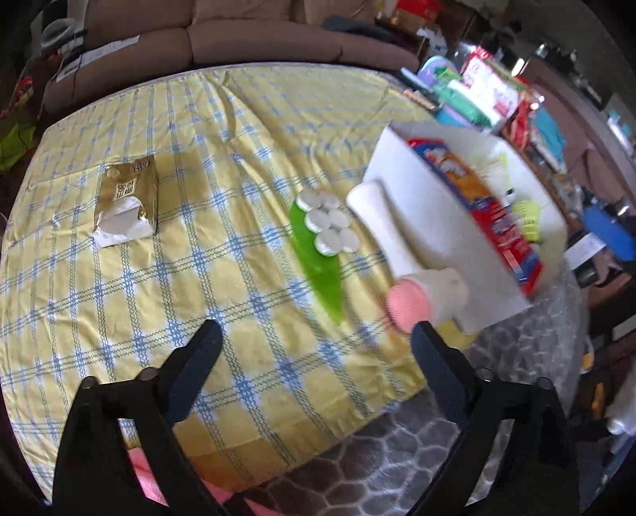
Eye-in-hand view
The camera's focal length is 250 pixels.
What's the distance from my viewpoint to point (271,283)?
[a] 24.9 cm [b] 16.7 cm [c] 7.5 cm [d] 11.2 cm
[b] 16.7 cm

Given 7.2 cm, is point (291,271) nearer the camera than that?
[a] Yes [b] No
[b] No

If I'm looking through this camera, how far away is point (406,401)?
[a] 7.6 cm [b] 14.8 cm [c] 28.5 cm [d] 4.0 cm
[b] 14.8 cm

